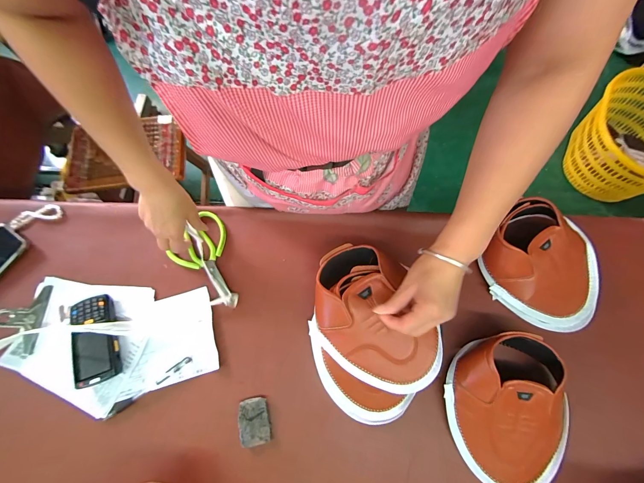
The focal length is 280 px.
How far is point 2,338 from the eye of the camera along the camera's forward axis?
1.599ft

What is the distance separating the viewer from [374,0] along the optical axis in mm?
129

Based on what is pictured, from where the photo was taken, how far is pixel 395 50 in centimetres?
15.7

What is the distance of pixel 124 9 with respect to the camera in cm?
14.9

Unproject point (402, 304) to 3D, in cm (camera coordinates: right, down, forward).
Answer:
(10.9, 8.6, 37.7)

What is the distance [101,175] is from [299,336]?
81.4 centimetres

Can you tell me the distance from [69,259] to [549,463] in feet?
3.010

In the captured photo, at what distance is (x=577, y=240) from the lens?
1.696ft

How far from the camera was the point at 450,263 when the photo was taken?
0.355m

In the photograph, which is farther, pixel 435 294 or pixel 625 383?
pixel 625 383

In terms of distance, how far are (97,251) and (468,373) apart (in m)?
0.718

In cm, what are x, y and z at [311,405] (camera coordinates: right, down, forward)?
(-1.7, 27.9, 47.5)

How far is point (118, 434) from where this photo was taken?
0.466 meters

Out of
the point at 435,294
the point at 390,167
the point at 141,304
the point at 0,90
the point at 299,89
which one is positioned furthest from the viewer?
the point at 0,90

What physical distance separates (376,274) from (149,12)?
0.399 meters

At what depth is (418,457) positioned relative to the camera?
0.453 m

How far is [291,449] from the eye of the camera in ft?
1.508

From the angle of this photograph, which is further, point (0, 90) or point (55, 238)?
point (0, 90)

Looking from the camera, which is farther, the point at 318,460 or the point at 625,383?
the point at 625,383

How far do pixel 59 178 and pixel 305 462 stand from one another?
5.437 feet

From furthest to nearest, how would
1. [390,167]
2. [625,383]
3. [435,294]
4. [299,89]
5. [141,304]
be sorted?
[625,383] → [141,304] → [390,167] → [435,294] → [299,89]

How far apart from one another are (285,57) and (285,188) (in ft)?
0.721

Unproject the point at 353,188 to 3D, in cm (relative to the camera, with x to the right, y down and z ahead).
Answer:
(4.4, -7.3, 38.6)
